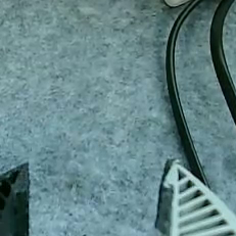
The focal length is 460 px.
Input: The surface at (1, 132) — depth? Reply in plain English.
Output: In camera coordinates, the surface at (1, 132) has a depth of 19.3 cm.
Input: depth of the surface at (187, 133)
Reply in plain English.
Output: The camera sees the surface at (187, 133) at a depth of 19.9 cm.
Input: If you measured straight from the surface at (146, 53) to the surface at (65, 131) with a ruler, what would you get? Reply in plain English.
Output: The surface at (146, 53) and the surface at (65, 131) sit about 5.6 cm from each other.
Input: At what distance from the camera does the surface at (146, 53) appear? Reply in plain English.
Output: The estimated depth of the surface at (146, 53) from the camera is 22.2 cm.
